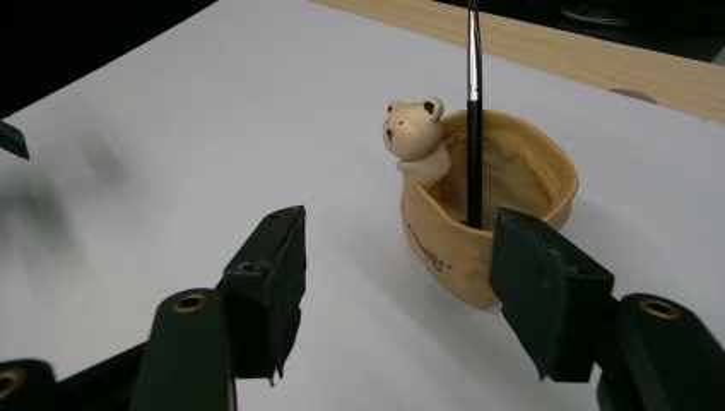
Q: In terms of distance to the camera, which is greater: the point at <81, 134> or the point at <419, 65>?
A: That's the point at <81, 134>.
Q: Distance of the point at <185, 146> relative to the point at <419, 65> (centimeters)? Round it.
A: ~24 cm
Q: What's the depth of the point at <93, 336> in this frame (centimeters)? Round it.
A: Depth: 25 cm.
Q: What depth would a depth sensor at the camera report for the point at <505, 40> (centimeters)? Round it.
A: About 39 cm.
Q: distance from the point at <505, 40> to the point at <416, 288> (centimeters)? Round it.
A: roughly 30 cm
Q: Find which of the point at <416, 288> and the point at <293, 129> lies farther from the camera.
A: The point at <293, 129> is further away.
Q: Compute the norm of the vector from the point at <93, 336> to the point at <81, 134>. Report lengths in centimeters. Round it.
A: Around 27 cm.
